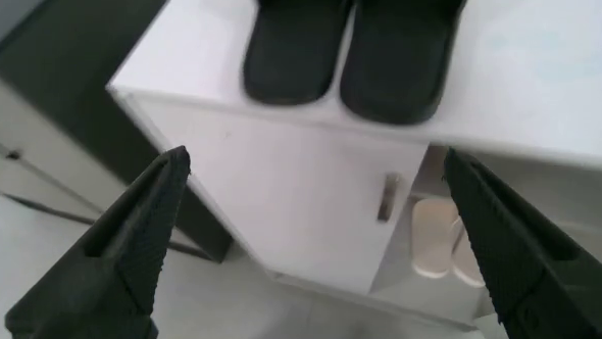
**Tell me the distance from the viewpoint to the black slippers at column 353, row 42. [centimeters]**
approximately 31.2 centimeters

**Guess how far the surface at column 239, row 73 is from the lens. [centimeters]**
approximately 32.8 centimeters

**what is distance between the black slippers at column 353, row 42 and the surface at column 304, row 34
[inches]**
approximately 1.9 inches

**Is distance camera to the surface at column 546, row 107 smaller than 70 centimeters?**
yes

